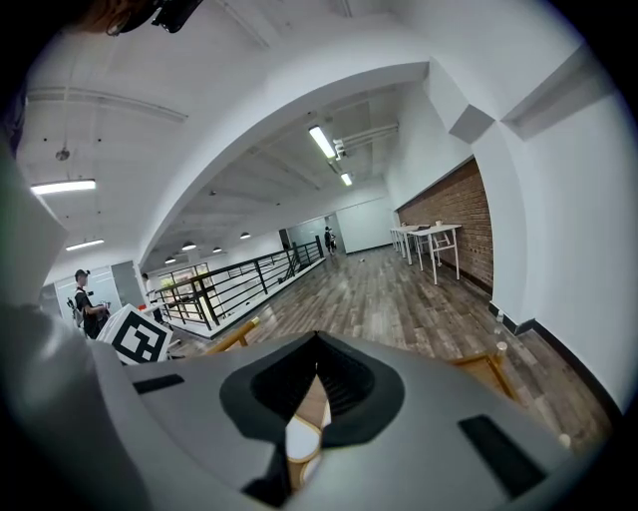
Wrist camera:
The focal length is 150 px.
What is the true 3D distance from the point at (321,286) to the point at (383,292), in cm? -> 148.0 cm
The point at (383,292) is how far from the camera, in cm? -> 212.5 cm
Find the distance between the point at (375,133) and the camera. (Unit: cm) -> 236.2 cm
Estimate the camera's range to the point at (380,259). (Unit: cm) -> 417.8 cm
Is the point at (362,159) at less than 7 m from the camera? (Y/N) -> Y
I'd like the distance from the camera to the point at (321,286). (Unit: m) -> 3.303 m
